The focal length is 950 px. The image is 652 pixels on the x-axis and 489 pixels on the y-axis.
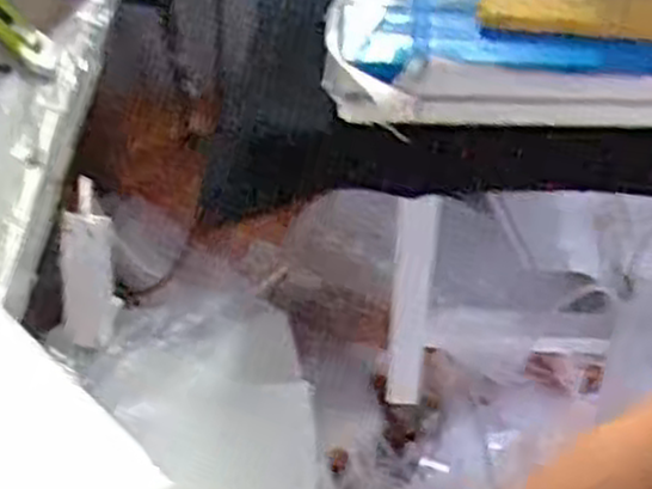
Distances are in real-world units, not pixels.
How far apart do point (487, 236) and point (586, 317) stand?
169 mm

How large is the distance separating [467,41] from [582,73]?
0.070 m

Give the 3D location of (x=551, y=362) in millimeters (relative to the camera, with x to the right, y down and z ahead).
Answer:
(345, 181, 1474)

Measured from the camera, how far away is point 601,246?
3.851ft

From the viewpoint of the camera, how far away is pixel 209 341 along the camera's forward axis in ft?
3.117

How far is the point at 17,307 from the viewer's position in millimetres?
713

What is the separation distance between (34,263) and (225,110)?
26.78 inches

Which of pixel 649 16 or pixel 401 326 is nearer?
pixel 649 16

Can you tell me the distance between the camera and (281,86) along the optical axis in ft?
4.381

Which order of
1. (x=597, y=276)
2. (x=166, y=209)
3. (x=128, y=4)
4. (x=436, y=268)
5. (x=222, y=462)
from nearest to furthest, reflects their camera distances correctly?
(x=222, y=462)
(x=597, y=276)
(x=436, y=268)
(x=128, y=4)
(x=166, y=209)

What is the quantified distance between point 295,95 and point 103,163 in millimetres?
625

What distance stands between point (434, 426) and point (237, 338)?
1.942ft

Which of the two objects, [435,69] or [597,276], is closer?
[435,69]

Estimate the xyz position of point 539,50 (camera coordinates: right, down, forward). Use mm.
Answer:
(127, -115, 574)

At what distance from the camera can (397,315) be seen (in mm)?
1428

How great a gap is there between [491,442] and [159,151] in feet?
2.712

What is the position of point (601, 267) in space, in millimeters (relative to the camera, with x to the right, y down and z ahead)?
(336, 28, 1179)

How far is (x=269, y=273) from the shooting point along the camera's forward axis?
157.3 cm

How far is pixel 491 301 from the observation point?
1.357 meters

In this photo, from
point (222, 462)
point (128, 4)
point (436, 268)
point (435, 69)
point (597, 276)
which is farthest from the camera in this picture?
point (128, 4)

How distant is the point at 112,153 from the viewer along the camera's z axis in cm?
181.6

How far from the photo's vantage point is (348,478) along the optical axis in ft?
4.645

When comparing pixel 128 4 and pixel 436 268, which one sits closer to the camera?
pixel 436 268
